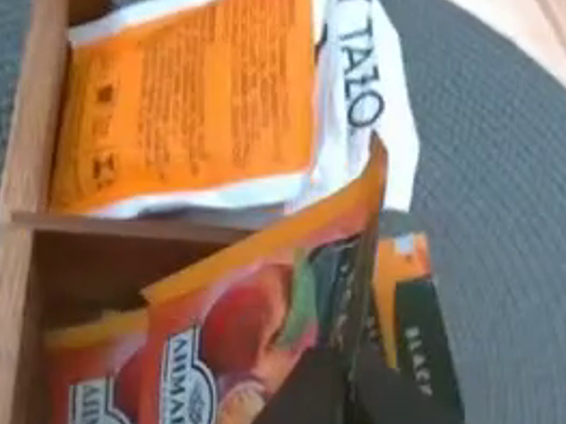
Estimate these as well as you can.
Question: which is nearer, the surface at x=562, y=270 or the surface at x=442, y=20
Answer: surface at x=562, y=270

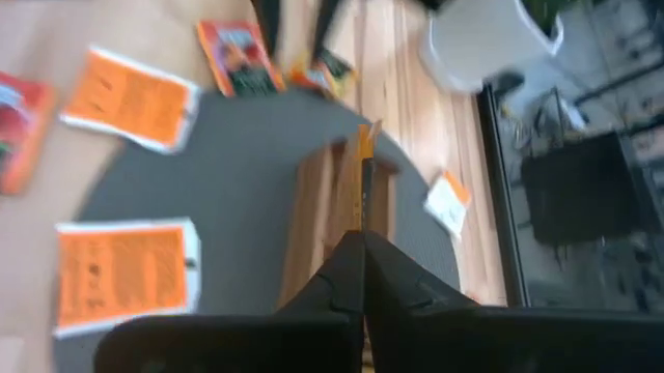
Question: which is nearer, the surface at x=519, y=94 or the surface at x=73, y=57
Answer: surface at x=73, y=57

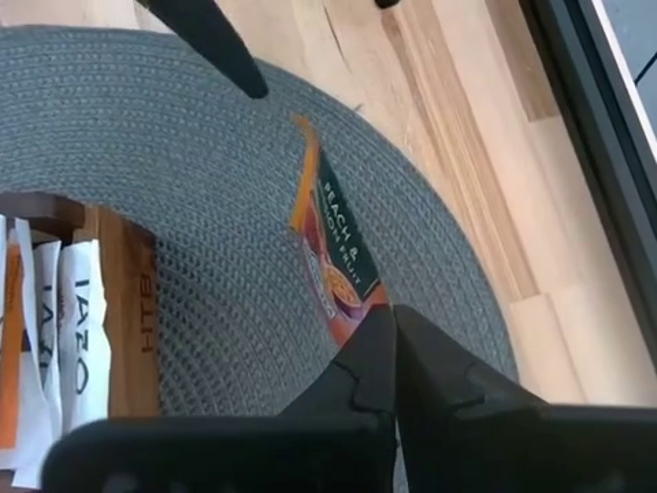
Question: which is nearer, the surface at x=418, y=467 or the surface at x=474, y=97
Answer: surface at x=418, y=467

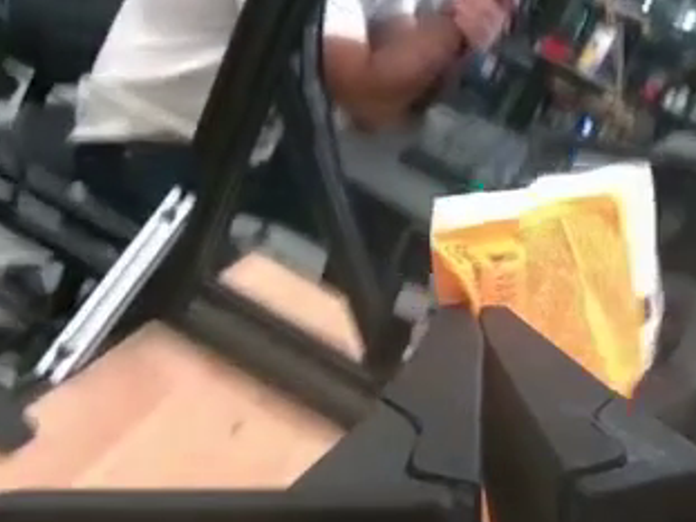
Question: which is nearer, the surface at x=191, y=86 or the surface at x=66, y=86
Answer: surface at x=191, y=86

